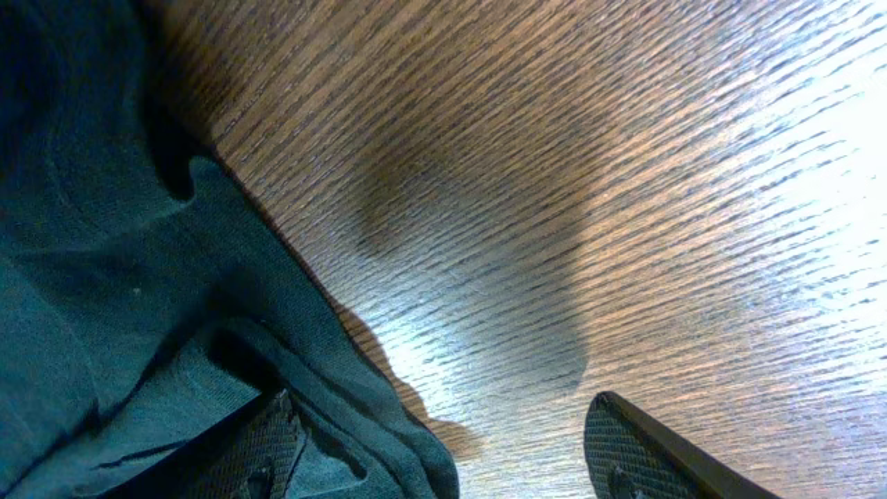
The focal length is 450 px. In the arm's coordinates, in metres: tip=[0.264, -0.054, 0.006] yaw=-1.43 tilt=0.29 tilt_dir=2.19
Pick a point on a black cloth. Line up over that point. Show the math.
Black cloth: pixel (155, 286)
Spot straight below the gripper: (457, 356)
Gap right in the image: about -0.079 m
Gap up in the image: about 0.009 m
Image right, in the arm's axes = (cos(yaw), sin(yaw)) = (cos(-1.43), sin(-1.43)) = (0.140, -0.990)
Image up, in the arm's axes = (-sin(yaw), cos(yaw)) = (0.990, 0.140)
Move = gap right * image right + gap up * image up = -0.079 * (0.140, -0.990) + 0.009 * (0.990, 0.140) = (-0.002, 0.079) m
Goal = tip + move = (0.264, -0.054) + (-0.002, 0.079) = (0.262, 0.025) m
Length of the move = sqrt((-0.002)^2 + 0.079^2) = 0.079 m
Lined up already (within 0.02 m)? 0.079 >= 0.02, so no
